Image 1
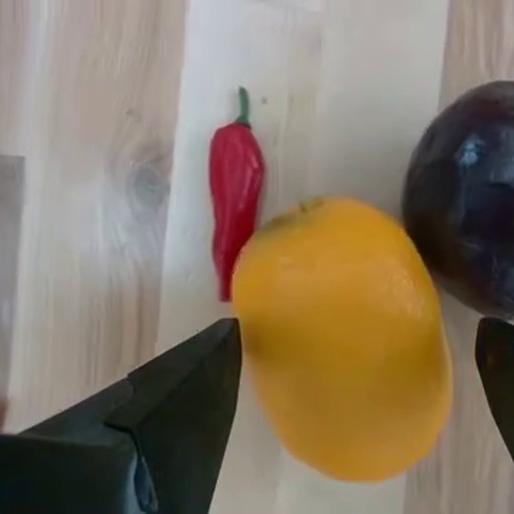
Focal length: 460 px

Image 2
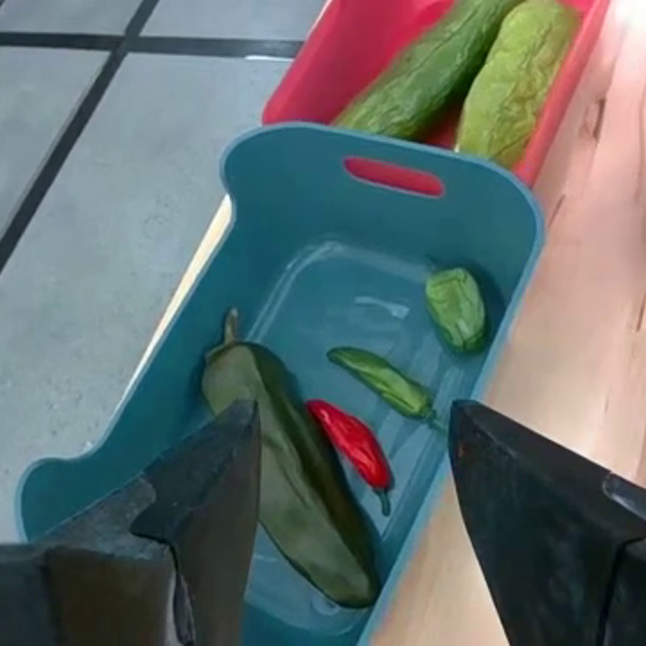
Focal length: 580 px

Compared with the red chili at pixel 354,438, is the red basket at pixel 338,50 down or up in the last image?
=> Up
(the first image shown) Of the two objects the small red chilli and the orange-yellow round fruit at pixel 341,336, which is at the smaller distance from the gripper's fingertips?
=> The orange-yellow round fruit
